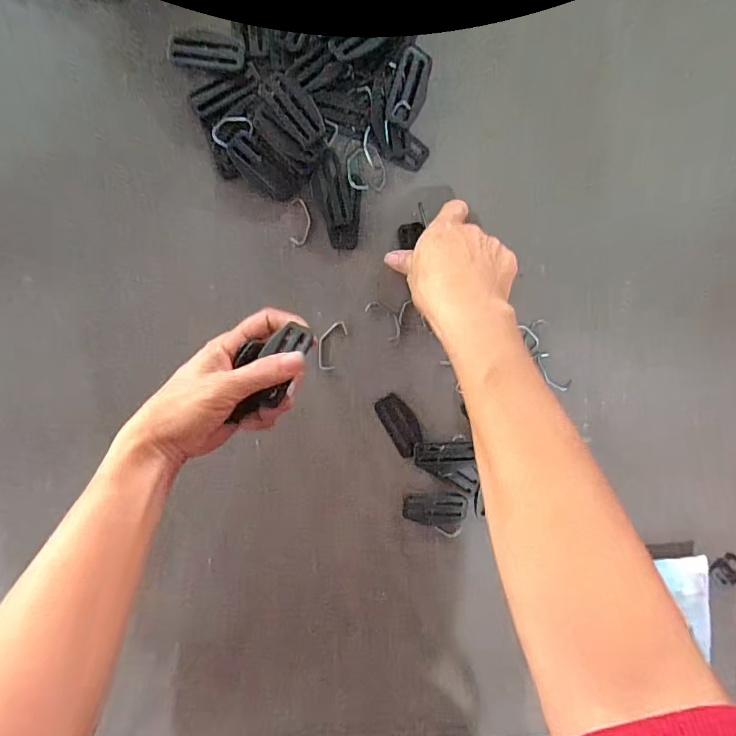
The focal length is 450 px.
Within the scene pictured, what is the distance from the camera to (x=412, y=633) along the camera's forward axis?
1.404ft

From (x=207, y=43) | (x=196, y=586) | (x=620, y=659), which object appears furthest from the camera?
(x=196, y=586)

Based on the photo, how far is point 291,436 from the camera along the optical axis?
39.5cm

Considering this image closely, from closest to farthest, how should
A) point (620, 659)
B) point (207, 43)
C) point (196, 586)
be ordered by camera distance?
1. point (620, 659)
2. point (207, 43)
3. point (196, 586)

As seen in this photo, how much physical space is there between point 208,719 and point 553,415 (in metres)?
0.423

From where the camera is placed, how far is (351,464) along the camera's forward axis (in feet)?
1.302

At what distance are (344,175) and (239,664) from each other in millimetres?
440

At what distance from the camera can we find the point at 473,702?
0.425 metres

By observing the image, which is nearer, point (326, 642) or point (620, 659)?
point (620, 659)

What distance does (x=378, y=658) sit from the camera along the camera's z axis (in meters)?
0.428

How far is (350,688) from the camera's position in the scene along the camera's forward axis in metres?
0.427

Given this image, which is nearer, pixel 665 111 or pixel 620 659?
pixel 620 659

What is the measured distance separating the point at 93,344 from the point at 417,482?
1.003ft

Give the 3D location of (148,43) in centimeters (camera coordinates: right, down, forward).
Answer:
(-17.2, -25.5, 35.6)

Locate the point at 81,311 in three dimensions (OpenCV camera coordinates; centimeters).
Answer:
(-24.3, -4.8, 38.5)

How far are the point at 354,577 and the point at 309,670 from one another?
99 millimetres

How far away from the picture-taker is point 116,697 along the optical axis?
0.412 metres

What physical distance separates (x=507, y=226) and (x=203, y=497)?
35.5cm

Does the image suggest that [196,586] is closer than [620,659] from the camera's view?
No

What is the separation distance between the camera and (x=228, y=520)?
0.401 metres

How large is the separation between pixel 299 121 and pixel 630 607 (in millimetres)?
381

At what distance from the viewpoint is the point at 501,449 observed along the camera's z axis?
0.251 metres

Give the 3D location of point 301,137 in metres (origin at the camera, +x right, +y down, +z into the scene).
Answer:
(-0.053, -0.183, 0.359)
